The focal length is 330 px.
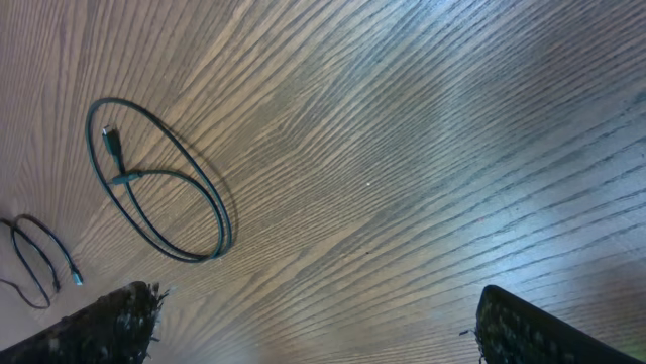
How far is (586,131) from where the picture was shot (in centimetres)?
15.9

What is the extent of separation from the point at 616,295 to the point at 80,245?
0.600 m

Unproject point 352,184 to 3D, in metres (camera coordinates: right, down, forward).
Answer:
(0.023, 0.003, 0.231)

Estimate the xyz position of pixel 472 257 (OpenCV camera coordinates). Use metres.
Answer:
(0.101, 0.051, 0.215)

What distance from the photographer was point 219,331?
41.3 cm

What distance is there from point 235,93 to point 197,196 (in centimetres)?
11.9

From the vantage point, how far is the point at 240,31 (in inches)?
8.44

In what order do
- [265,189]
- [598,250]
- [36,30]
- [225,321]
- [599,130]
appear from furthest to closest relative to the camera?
1. [225,321]
2. [36,30]
3. [265,189]
4. [598,250]
5. [599,130]

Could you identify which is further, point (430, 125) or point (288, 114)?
point (288, 114)

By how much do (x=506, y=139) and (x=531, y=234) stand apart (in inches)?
2.43

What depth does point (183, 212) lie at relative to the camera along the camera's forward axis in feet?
1.089

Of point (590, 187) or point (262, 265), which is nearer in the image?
point (590, 187)

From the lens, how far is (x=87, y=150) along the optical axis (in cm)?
35.6

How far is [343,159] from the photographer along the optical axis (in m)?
0.224

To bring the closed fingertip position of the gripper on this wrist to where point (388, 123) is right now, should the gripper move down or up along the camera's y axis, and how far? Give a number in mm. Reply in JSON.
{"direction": "up", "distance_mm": 69}

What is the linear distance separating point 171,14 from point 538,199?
0.267 metres

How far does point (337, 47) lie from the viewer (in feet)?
0.630

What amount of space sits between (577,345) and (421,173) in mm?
147

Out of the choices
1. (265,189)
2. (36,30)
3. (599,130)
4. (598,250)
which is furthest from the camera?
(36,30)

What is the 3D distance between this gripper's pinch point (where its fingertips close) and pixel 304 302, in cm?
23.4

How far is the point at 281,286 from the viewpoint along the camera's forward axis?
31.8cm

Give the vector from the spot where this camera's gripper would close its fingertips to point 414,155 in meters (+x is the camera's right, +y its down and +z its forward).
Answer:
(0.058, -0.051, 0.107)

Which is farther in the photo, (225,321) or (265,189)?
(225,321)

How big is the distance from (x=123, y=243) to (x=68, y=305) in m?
0.363

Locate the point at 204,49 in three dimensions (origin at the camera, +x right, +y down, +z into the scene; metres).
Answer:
(-0.083, -0.094, 0.233)

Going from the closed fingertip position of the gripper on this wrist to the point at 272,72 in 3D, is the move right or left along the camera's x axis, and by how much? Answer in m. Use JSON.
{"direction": "left", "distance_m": 0.032}

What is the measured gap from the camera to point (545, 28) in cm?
14.8
